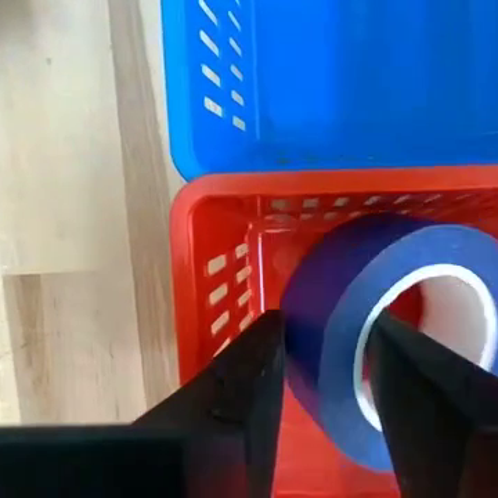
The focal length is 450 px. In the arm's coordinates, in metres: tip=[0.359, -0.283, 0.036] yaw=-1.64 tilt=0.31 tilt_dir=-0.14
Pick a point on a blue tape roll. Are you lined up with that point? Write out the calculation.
Blue tape roll: pixel (346, 321)
Going straight down, the gripper lands at: (332, 326)
Gap right in the image ≈ 0.002 m
Gap up in the image ≈ 0.005 m
Image right, in the arm's axes = (cos(yaw), sin(yaw)) = (cos(-1.64), sin(-1.64)) = (-0.069, -0.998)
Image up, in the arm's axes = (-sin(yaw), cos(yaw)) = (0.998, -0.069)
Move = gap right × image right + gap up × image up = 0.002 × (-0.069, -0.998) + 0.005 × (0.998, -0.069) = (0.005, -0.002) m
New position = tip + move = (0.359, -0.283) + (0.005, -0.002) = (0.364, -0.285) m
Distance to move = √(0.005² + (-0.002)²) = 0.005 m
Lined up (within 0.02 m)? 0.005 < 0.02, so yes
